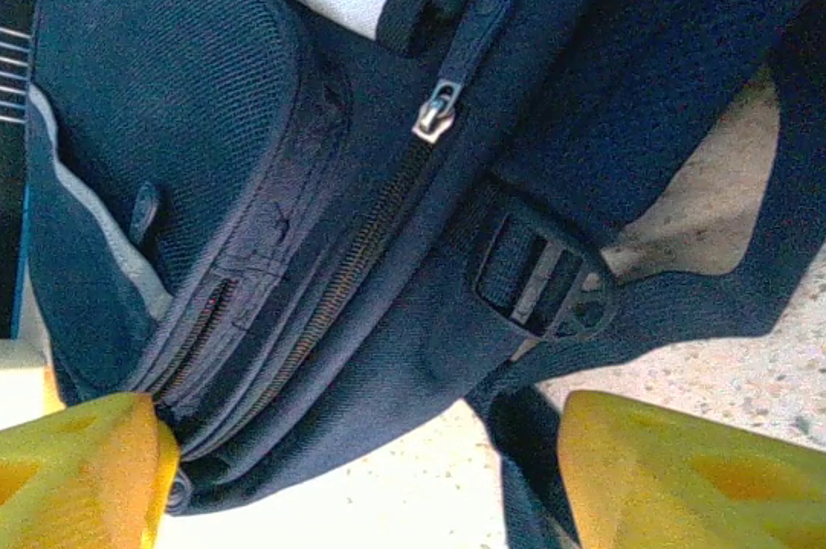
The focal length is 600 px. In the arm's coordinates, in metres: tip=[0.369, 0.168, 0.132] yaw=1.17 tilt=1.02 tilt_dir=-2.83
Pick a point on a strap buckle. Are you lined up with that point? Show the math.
Strap buckle: at (541, 278)
Where the gripper would land, going straight down: (660, 383)
Offset right in the image ≈ -0.009 m
Offset up in the image ≈ 0.028 m
Image right, in the arm's axes = (cos(yaw), sin(yaw)) = (cos(1.17), sin(1.17)) = (0.390, 0.921)
Image up, in the arm's axes = (-sin(yaw), cos(yaw)) = (-0.921, 0.390)
Move = offset right · image right + offset up · image up = -0.009 · (0.390, 0.921) + 0.028 · (-0.921, 0.390) = (-0.029, 0.003) m
Target = tip + move = (0.369, 0.168) + (-0.029, 0.003) = (0.340, 0.171) m
Distance to move = √((-0.029)² + 0.003²) = 0.029 m
Lined up (within 0.02 m)? 0.029 ≥ 0.02, so no
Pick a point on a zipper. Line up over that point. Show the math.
Zipper: at (487, 11)
Where the gripper would land, going straight down: (660, 383)
Offset right in the image ≈ -0.006 m
Offset up in the image ≈ 0.096 m
Image right, in the arm's axes = (cos(yaw), sin(yaw)) = (cos(1.17), sin(1.17)) = (0.390, 0.921)
Image up, in the arm's axes = (-sin(yaw), cos(yaw)) = (-0.921, 0.390)
Move = offset right · image right + offset up · image up = -0.006 · (0.390, 0.921) + 0.096 · (-0.921, 0.390) = (-0.091, 0.032) m
Target = tip + move = (0.369, 0.168) + (-0.091, 0.032) = (0.278, 0.200) m
Distance to move = √((-0.091)² + 0.032²) = 0.096 m
Lined up already (within 0.02 m)? 0.096 ≥ 0.02, so no
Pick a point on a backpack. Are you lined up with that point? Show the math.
Backpack: at (358, 99)
Where the gripper would land, going straight down: (660, 383)
Offset right in the image ≈ -0.048 m
Offset up in the image ≈ 0.083 m
Image right, in the arm's axes = (cos(yaw), sin(yaw)) = (cos(1.17), sin(1.17)) = (0.390, 0.921)
Image up, in the arm's axes = (-sin(yaw), cos(yaw)) = (-0.921, 0.390)
Move = offset right · image right + offset up · image up = -0.048 · (0.390, 0.921) + 0.083 · (-0.921, 0.390) = (-0.095, -0.012) m
Target = tip + move = (0.369, 0.168) + (-0.095, -0.012) = (0.274, 0.156) m
Distance to move = √((-0.095)² + (-0.012)²) = 0.096 m
Lined up (within 0.02 m)? 0.096 ≥ 0.02, so no
